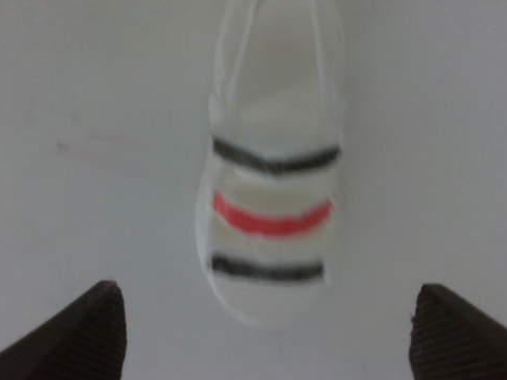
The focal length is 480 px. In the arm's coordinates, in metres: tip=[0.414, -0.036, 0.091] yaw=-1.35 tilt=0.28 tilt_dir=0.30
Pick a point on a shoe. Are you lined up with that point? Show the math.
Shoe: pixel (287, 63)
Going straight down, the gripper lands at: (260, 263)
Error right in the image ≈ 0.011 m
Error up in the image ≈ 0.077 m
Image right, in the arm's axes = (cos(yaw), sin(yaw)) = (cos(-1.35), sin(-1.35)) = (0.219, -0.976)
Image up, in the arm's axes = (-sin(yaw), cos(yaw)) = (0.976, 0.219)
Move = error right × image right + error up × image up = 0.011 × (0.219, -0.976) + 0.077 × (0.976, 0.219) = (0.078, 0.006) m
New position = tip + move = (0.414, -0.036) + (0.078, 0.006) = (0.492, -0.030) m
Length of the move = √(0.078² + 0.006²) = 0.078 m
Lined up (within 0.02 m)? 0.078 ≥ 0.02, so no
